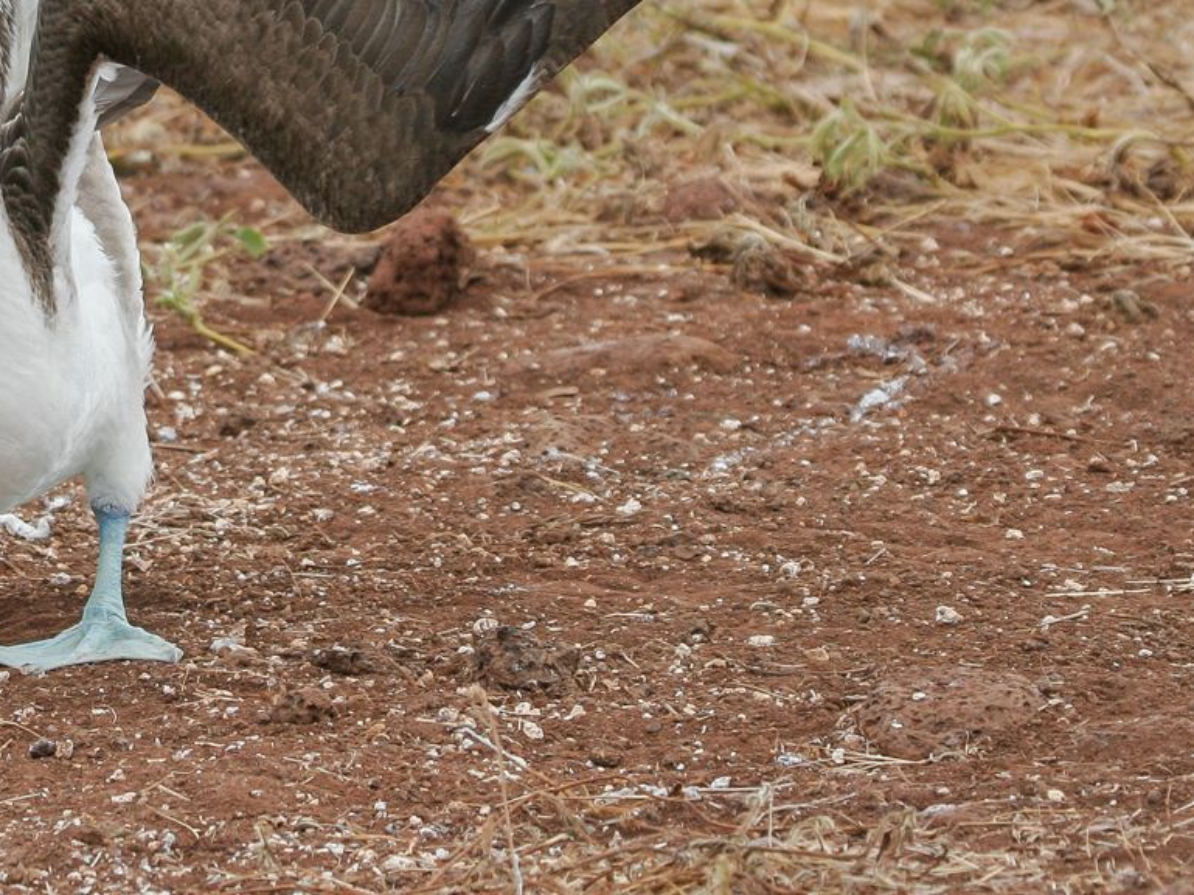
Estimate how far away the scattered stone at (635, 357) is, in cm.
1036.7
